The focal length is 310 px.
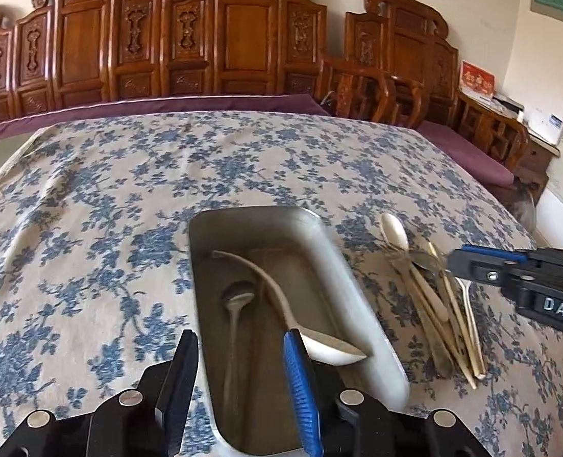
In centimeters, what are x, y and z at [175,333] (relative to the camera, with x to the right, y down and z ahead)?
(-8.4, 8.4, 23.0)

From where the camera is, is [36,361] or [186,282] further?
[186,282]

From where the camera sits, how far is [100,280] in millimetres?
257

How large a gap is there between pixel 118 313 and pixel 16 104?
4.680ft

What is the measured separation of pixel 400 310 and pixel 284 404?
0.153 m

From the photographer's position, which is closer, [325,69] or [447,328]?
[447,328]

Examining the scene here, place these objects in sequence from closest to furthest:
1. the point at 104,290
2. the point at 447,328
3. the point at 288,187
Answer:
the point at 104,290
the point at 447,328
the point at 288,187

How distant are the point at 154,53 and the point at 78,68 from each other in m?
0.343

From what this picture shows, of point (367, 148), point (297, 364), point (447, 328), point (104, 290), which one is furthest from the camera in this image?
point (367, 148)

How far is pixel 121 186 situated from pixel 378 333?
364 millimetres

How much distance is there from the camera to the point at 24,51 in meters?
0.872

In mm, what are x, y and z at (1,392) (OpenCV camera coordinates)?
(-215, 124, 144)

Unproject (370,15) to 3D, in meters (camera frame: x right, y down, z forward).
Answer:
(0.458, -1.027, 1.214)

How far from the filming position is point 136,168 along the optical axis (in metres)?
0.431

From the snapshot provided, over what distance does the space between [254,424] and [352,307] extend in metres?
0.115

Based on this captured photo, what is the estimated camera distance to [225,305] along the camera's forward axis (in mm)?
260

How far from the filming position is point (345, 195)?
44.5 centimetres

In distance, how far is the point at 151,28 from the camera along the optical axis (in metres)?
1.031

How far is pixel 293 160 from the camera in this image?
512mm

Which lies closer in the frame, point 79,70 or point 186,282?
point 186,282

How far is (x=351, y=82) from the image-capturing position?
3.355ft

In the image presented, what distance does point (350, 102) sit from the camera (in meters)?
1.050

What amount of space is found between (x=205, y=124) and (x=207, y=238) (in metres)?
0.394
